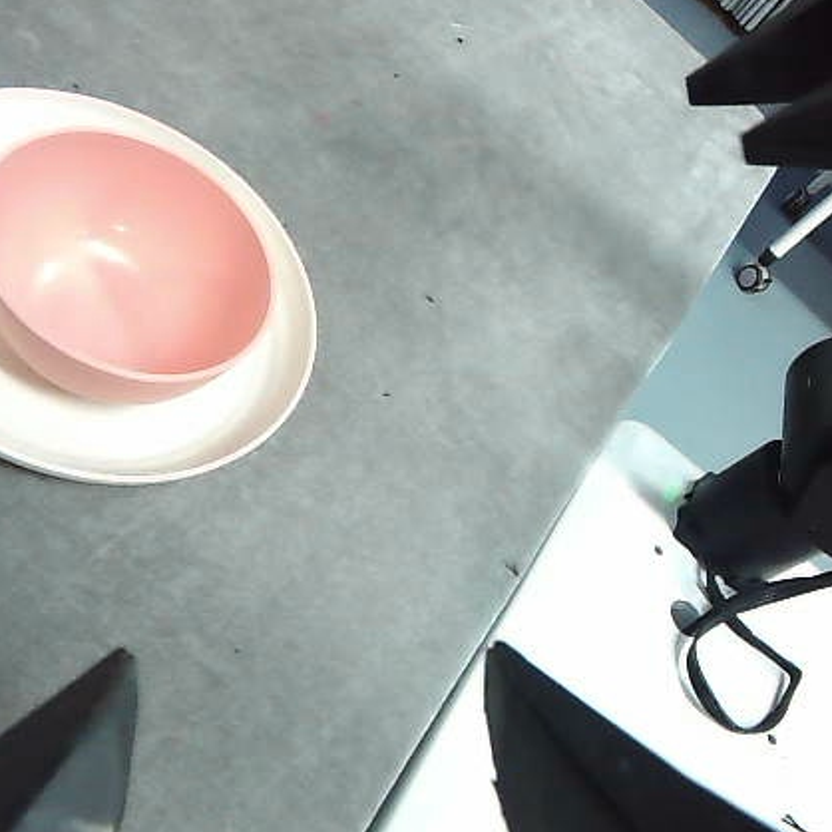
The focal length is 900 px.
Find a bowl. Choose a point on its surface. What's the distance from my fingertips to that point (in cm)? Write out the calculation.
Where the fingertips would meet: pixel (320, 672), depth ≈ 12.3 cm
Bowl: pixel (124, 263), depth ≈ 41.3 cm
Ahead = object depth - fingertip depth = 41.3 - 12.3 = 29.0 cm
Right of the fingertips ≈ -8.7 cm
Down from the fingertips ≈ -11.7 cm
Distance = √(ahead² + right² + down²) = √(29.0² + (-8.7)² + (-11.7)²) = 32.5 cm
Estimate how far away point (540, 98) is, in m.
0.67
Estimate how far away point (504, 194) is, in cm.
59.2
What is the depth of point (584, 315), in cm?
56.7
